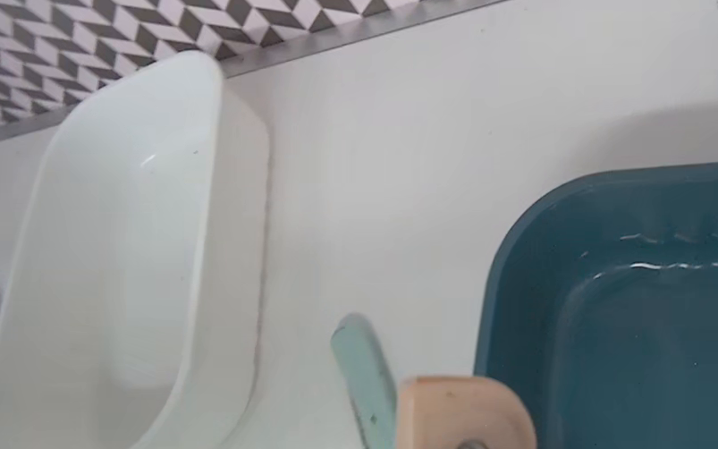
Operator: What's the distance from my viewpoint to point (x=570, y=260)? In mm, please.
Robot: It's 278 mm away.
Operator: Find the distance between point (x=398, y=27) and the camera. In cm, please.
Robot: Its depth is about 39.7 cm.
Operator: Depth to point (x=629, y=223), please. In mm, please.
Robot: Maybe 258 mm.
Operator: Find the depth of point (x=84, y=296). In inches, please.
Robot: 17.0 in.
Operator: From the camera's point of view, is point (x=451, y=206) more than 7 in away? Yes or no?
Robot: yes
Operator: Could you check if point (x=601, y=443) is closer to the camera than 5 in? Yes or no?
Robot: no
